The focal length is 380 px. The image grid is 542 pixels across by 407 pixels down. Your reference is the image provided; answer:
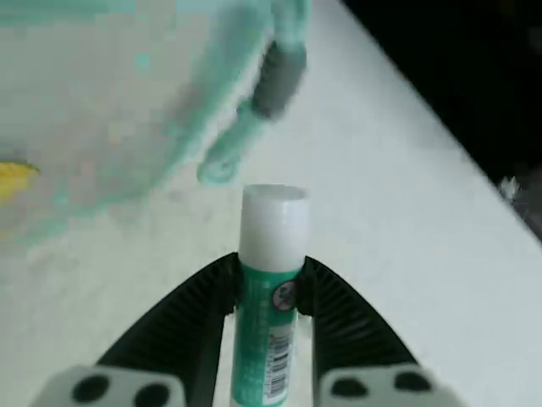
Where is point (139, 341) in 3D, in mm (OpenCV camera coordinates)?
(-32, 32, 88)

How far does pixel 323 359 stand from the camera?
0.085 metres

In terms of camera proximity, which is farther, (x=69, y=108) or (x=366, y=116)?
(x=366, y=116)

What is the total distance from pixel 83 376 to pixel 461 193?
1.334ft

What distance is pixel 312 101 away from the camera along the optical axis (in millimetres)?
361

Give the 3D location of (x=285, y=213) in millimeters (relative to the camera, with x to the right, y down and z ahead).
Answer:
(2, 3, 114)

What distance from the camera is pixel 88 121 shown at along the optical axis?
0.283m

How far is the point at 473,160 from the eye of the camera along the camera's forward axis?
1.416ft

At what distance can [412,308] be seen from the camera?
35.0 cm

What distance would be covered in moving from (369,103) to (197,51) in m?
0.174

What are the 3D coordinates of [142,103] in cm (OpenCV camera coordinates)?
(-10.7, -7.9, 30.2)

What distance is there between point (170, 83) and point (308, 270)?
0.802 ft

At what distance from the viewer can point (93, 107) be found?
0.941ft

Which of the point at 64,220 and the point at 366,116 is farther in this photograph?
the point at 366,116

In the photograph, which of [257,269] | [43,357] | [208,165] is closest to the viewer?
[257,269]

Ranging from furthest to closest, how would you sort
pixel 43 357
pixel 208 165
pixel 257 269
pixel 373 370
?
1. pixel 208 165
2. pixel 43 357
3. pixel 257 269
4. pixel 373 370

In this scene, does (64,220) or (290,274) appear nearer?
(290,274)

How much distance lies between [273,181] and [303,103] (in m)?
0.084

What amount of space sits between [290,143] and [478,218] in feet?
0.732

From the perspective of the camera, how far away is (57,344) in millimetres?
242

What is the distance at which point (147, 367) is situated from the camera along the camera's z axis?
8.1cm

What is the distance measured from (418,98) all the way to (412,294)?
20.8cm

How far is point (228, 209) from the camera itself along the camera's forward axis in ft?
1.009
